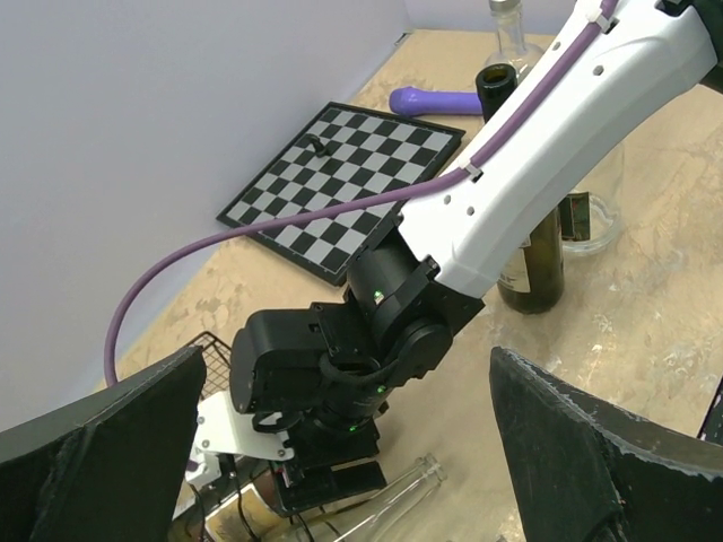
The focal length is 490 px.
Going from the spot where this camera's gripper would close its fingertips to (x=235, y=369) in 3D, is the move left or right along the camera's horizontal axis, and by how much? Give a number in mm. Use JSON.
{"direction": "left", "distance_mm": 78}

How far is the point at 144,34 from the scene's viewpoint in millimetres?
678

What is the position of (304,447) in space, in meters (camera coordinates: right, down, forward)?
(-0.045, 0.139, 0.381)

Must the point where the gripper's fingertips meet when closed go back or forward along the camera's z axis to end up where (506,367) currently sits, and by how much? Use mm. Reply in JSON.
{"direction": "back", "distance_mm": 20}

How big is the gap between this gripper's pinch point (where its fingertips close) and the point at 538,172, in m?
0.17

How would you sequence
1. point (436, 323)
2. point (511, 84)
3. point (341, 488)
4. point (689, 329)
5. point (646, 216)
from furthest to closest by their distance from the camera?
1. point (646, 216)
2. point (689, 329)
3. point (341, 488)
4. point (511, 84)
5. point (436, 323)

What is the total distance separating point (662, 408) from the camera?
17.63 inches

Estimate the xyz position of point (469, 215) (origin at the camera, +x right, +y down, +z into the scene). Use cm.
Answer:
(6.1, -3.2, 27.4)

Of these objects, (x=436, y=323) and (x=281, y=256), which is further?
(x=281, y=256)

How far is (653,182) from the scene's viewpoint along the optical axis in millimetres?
593

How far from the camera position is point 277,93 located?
86.0cm

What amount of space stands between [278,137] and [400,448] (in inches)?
23.85

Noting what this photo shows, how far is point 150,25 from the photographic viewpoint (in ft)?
2.23

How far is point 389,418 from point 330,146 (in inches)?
19.53

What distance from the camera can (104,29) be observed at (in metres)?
0.64

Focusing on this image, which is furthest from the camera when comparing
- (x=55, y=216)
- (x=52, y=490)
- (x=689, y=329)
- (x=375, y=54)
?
(x=375, y=54)

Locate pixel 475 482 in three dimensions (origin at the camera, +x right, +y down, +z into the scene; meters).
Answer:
(0.112, 0.209, 0.472)

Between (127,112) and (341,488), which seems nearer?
(341,488)

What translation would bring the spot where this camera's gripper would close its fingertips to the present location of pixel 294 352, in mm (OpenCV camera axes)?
(-37, 25, 151)

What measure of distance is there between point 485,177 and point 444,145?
49.8cm

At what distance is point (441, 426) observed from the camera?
1.692 ft

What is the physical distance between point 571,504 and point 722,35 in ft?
0.77

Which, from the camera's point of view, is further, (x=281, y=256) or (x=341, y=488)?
(x=281, y=256)

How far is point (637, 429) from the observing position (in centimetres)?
8.2

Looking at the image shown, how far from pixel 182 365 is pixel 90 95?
0.66 metres

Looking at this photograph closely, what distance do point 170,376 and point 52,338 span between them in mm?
719

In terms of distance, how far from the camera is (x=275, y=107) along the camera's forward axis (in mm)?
868
